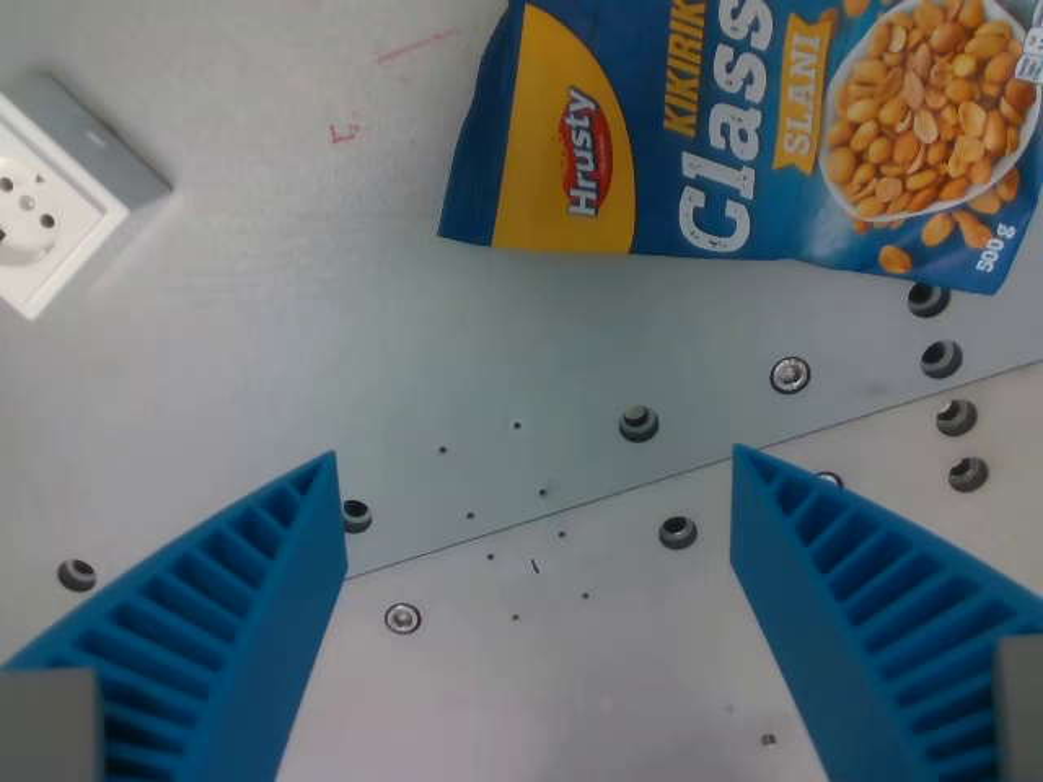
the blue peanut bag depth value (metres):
0.378
